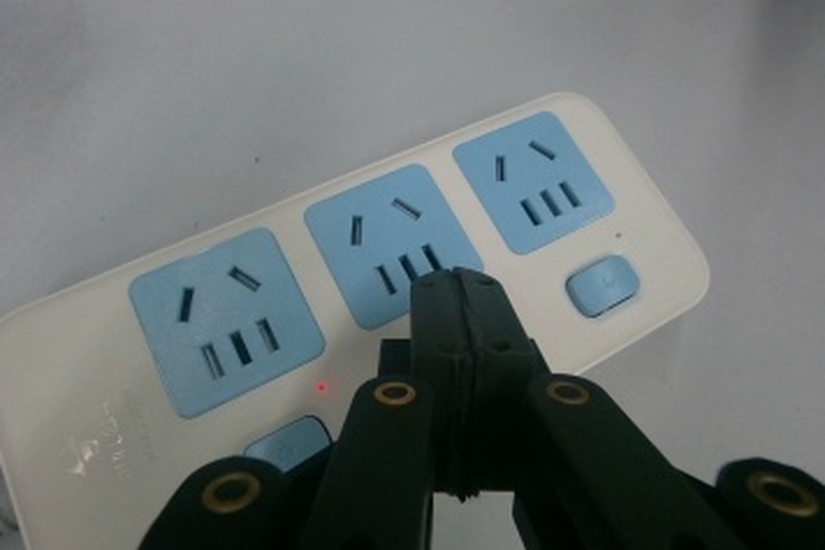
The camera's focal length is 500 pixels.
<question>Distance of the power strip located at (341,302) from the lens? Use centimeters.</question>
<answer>Roughly 11.6 cm from the viewpoint.</answer>
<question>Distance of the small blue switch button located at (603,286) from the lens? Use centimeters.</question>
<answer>Roughly 12.4 cm from the viewpoint.</answer>
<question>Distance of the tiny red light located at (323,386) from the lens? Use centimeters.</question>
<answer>Roughly 11.0 cm from the viewpoint.</answer>
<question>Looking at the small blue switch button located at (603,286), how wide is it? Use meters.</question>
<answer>0.012 m, roughly.</answer>
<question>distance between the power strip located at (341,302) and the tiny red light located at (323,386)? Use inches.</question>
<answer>About 0.8 in apart.</answer>
